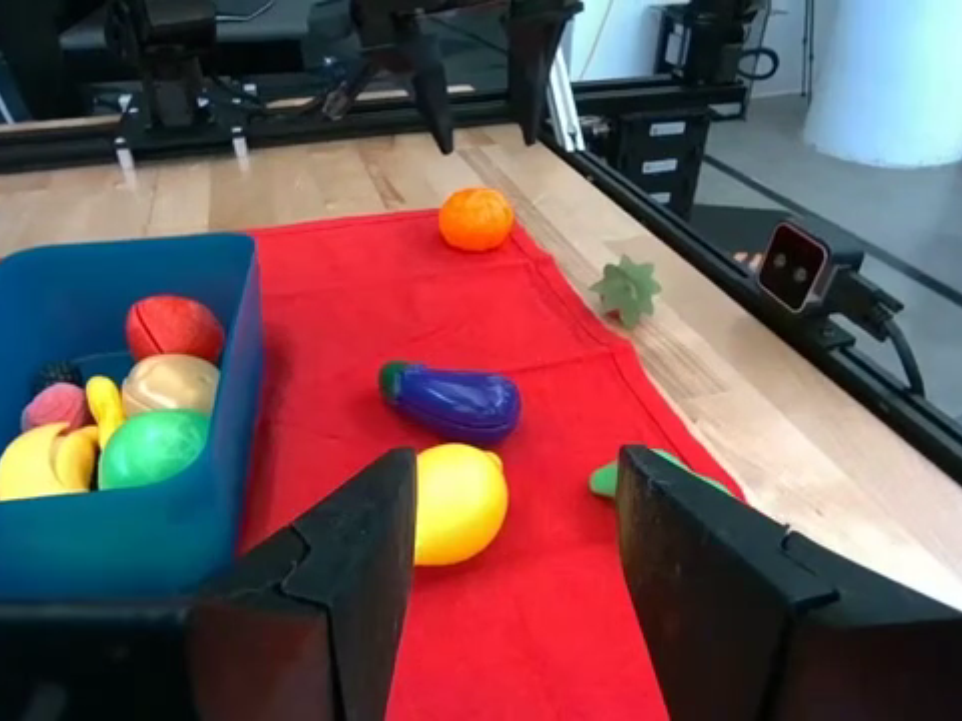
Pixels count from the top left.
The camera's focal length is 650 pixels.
With fake shallow focus locked on the nearest part of the scene, which of the orange fruit located at (473, 217) or the teal tupperware would look softer?

the orange fruit

Which side of the photo, top or bottom, should a crop start from so that the teal tupperware disappears before the orange fruit located at (473, 217)?

bottom

Suppose each object is pasted where the other one was. Is the orange fruit located at (473, 217) now to the right or left of the teal tupperware?

left

If this photo were mirrored by mistake, on which side of the teal tupperware would the orange fruit located at (473, 217) appear, left or right?

left

